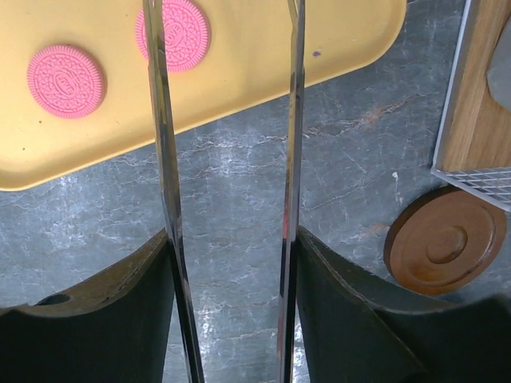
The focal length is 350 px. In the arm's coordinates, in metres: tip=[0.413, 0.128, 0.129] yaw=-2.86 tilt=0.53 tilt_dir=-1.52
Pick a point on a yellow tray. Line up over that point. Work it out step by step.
Yellow tray: at (13, 147)
Where the gripper would land: (214, 160)
Offset right in the picture ≈ -0.136 m
Offset up in the picture ≈ 0.017 m
Picture right, in the arm's axes = (cos(yaw), sin(yaw)) = (cos(-2.86), sin(-2.86)) = (-0.961, -0.278)
Picture up, in the arm's axes = (-sin(yaw), cos(yaw)) = (0.278, -0.961)
Move = offset right × picture right + offset up × picture up = -0.136 × (-0.961, -0.278) + 0.017 × (0.278, -0.961) = (0.135, 0.021) m
Goal = tip + move = (0.413, 0.128) + (0.135, 0.021) = (0.548, 0.149) m
Length of the move = √(0.135² + 0.021²) = 0.137 m
Lined up before the move (within 0.02 m)? 0.137 ≥ 0.02, so no
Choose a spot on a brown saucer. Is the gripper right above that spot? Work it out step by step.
Brown saucer: at (445, 235)
Where the gripper would land: (214, 160)
Offset right in the picture ≈ 0.203 m
Offset up in the picture ≈ -0.078 m
Picture right, in the arm's axes = (cos(yaw), sin(yaw)) = (cos(-2.86), sin(-2.86)) = (-0.961, -0.278)
Picture up, in the arm's axes = (-sin(yaw), cos(yaw)) = (0.278, -0.961)
Move = offset right × picture right + offset up × picture up = 0.203 × (-0.961, -0.278) + (-0.078) × (0.278, -0.961) = (-0.217, 0.019) m
Goal = tip + move = (0.413, 0.128) + (-0.217, 0.019) = (0.196, 0.147) m
Length of the move = √((-0.217)² + 0.019²) = 0.218 m
Lined up (within 0.02 m)? 0.218 ≥ 0.02, so no
